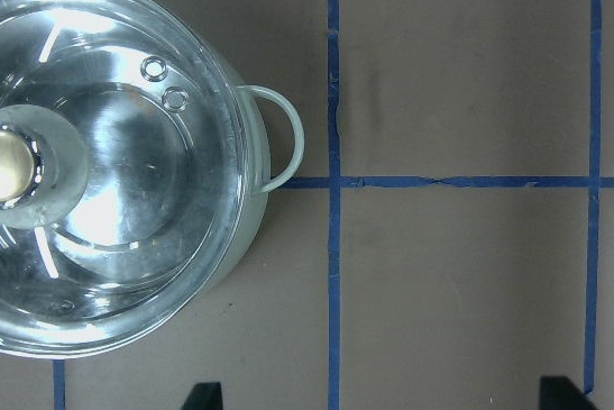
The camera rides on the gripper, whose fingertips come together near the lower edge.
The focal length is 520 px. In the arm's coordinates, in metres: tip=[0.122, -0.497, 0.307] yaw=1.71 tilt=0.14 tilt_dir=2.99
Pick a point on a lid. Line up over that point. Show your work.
Lid: at (113, 156)
Spot straight below the gripper: (341, 273)
Gap right in the image ≈ -0.175 m
Gap up in the image ≈ 0.101 m
Image right, in the arm's axes = (cos(yaw), sin(yaw)) = (cos(1.71), sin(1.71)) = (-0.139, 0.990)
Image up, in the arm's axes = (-sin(yaw), cos(yaw)) = (-0.990, -0.139)
Move = gap right × image right + gap up × image up = -0.175 × (-0.139, 0.990) + 0.101 × (-0.990, -0.139) = (-0.076, -0.187) m
Target = tip + move = (0.122, -0.497) + (-0.076, -0.187) = (0.046, -0.684) m
Length of the move = √((-0.076)² + (-0.187)²) = 0.202 m
Lined up before moving (within 0.02 m)? 0.202 ≥ 0.02, so no
